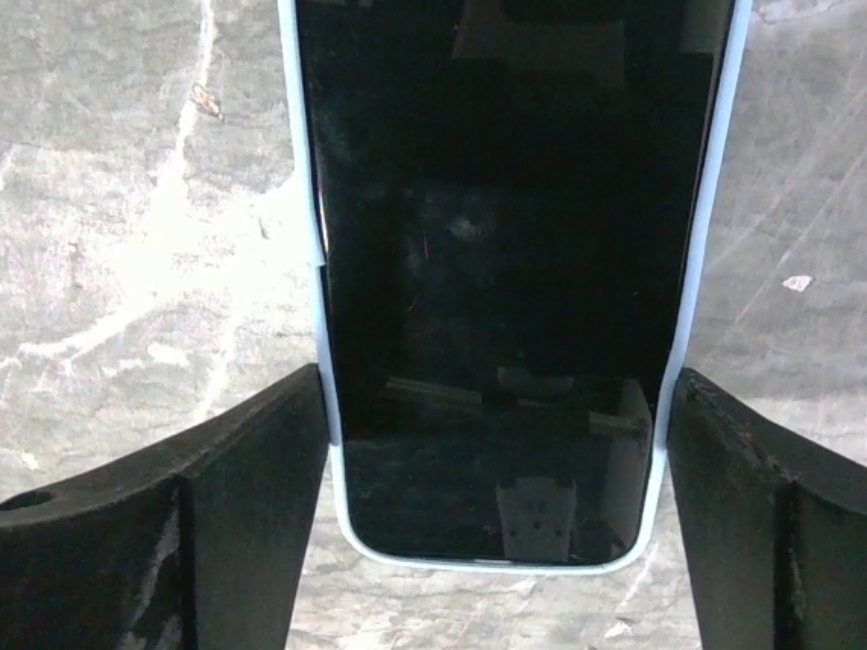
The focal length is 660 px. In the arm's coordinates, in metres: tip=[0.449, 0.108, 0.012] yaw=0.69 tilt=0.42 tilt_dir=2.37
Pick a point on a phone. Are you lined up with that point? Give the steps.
Phone: pixel (512, 63)
Where the gripper would land: (501, 378)
Offset right in the image ≈ 0.004 m
Offset up in the image ≈ 0.069 m
Image right, in the arm's axes = (cos(yaw), sin(yaw)) = (cos(0.69), sin(0.69)) = (0.771, 0.637)
Image up, in the arm's axes = (-sin(yaw), cos(yaw)) = (-0.637, 0.771)
Move = offset right × image right + offset up × image up = 0.004 × (0.771, 0.637) + 0.069 × (-0.637, 0.771) = (-0.041, 0.056) m
Goal = tip + move = (0.449, 0.108) + (-0.041, 0.056) = (0.408, 0.164) m
Length of the move = √((-0.041)² + 0.056²) = 0.069 m
Lined up (within 0.02 m)? 0.069 ≥ 0.02, so no
